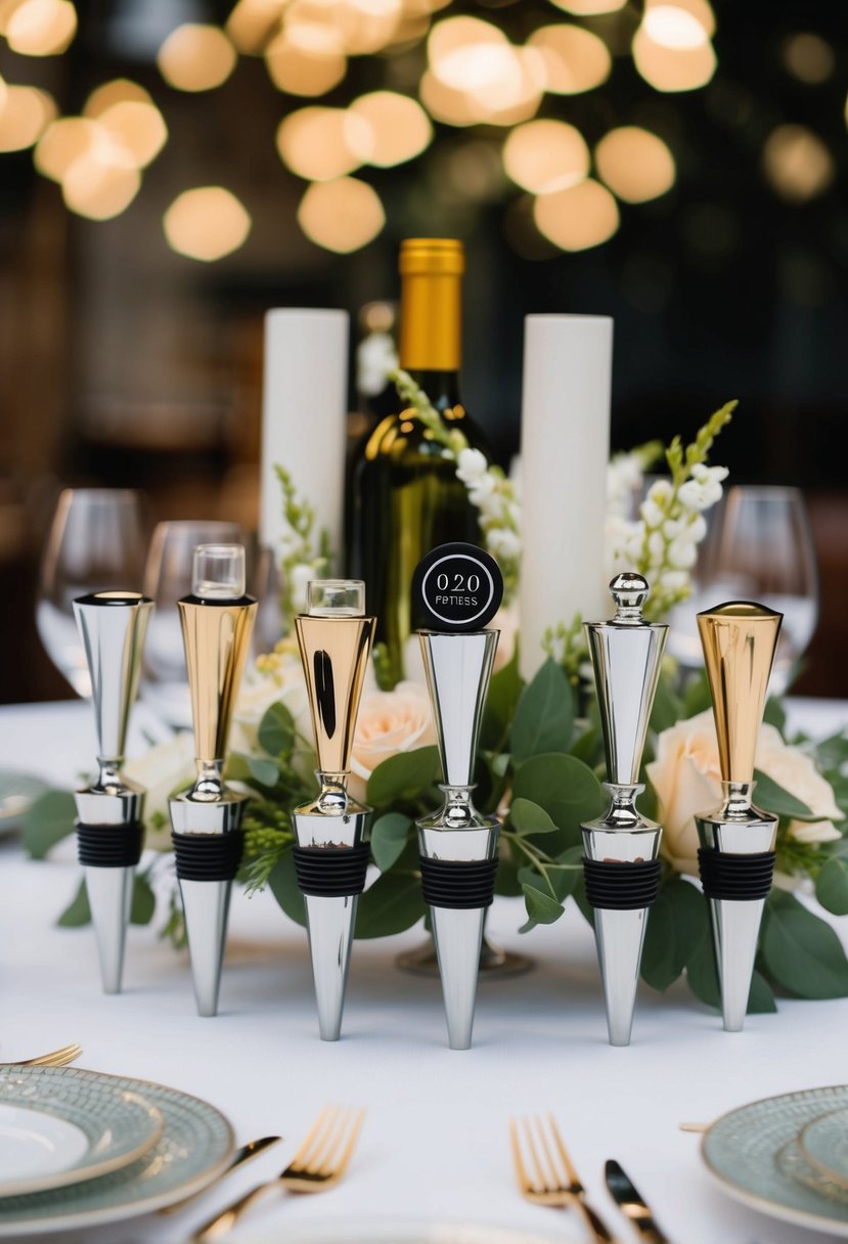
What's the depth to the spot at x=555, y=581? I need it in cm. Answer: Its depth is about 129.5 centimetres.
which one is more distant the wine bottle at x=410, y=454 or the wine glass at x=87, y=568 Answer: The more distant is the wine glass.
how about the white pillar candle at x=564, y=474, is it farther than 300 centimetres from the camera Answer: no
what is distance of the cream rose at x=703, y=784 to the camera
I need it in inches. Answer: The cream rose at x=703, y=784 sits about 45.9 inches away.
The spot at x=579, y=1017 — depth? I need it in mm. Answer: The depth is 1184 millimetres.
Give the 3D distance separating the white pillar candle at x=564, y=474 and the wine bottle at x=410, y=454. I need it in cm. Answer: approx 9.1 centimetres
